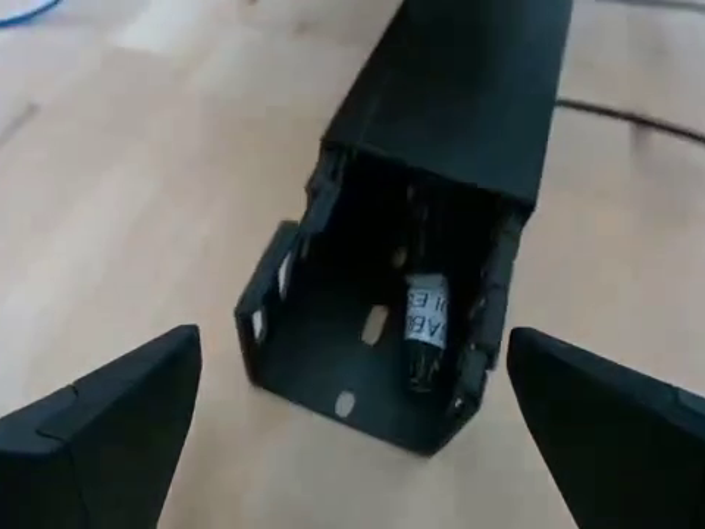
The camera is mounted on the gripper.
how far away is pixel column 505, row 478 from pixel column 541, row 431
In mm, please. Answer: 36 millimeters.
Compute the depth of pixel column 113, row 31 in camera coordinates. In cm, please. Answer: 22.1 centimeters.
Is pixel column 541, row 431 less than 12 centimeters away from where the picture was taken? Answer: Yes.
